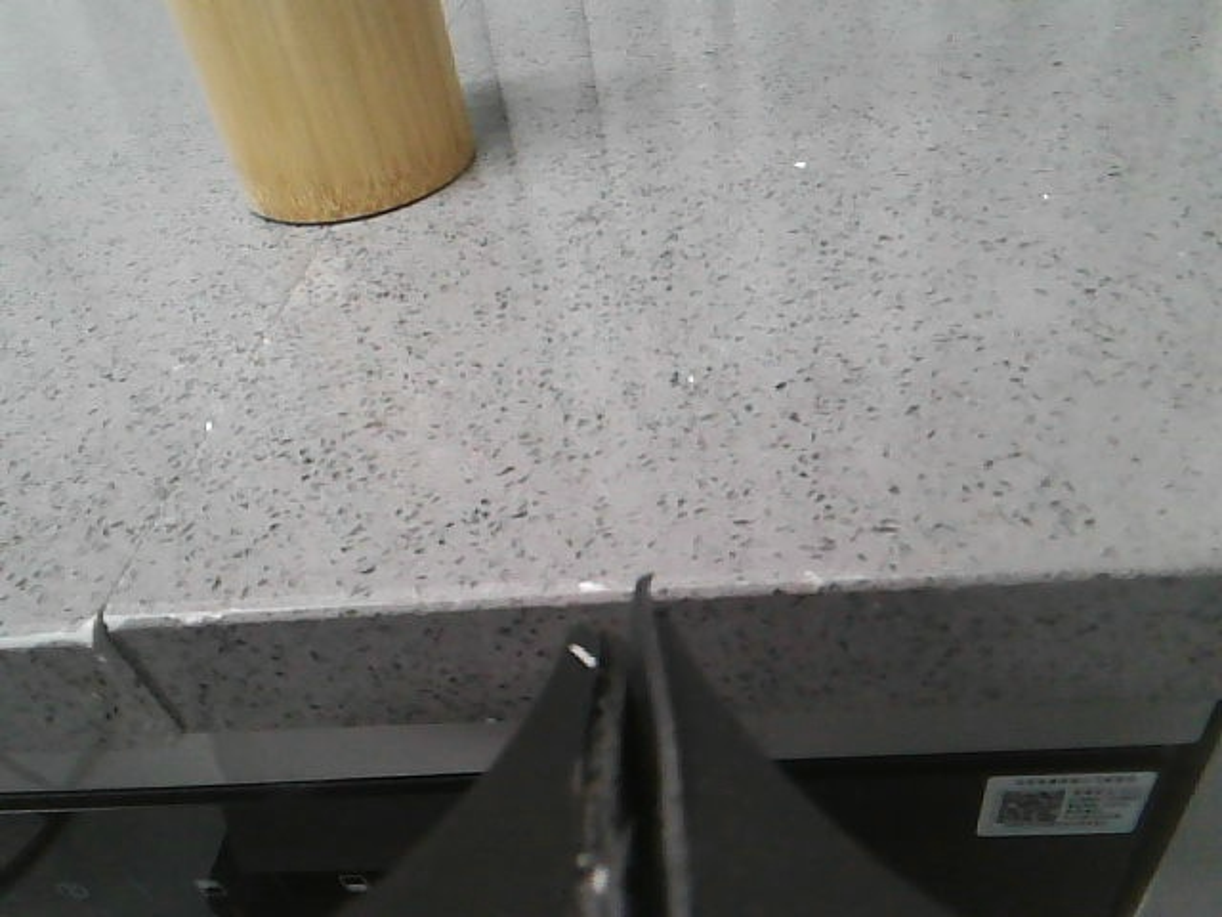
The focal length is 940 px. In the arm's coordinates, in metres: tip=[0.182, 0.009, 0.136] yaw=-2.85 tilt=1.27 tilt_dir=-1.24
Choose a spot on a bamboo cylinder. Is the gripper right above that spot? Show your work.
Bamboo cylinder: pixel (323, 98)
Spot straight below the gripper: (658, 820)
Gap right in the picture ≈ -0.083 m
Gap up in the picture ≈ 0.209 m
Picture right, in the arm's axes = (cos(yaw), sin(yaw)) = (cos(-2.85), sin(-2.85)) = (-0.958, -0.287)
Picture up, in the arm's axes = (-sin(yaw), cos(yaw)) = (0.287, -0.958)
Move = gap right × picture right + gap up × picture up = -0.083 × (-0.958, -0.287) + 0.209 × (0.287, -0.958) = (0.139, -0.176) m
Goal = tip + move = (0.182, 0.009) + (0.139, -0.176) = (0.321, -0.167) m
Length of the move = √(0.139² + (-0.176)²) = 0.224 m
Lined up (within 0.02 m)? 0.224 ≥ 0.02, so no
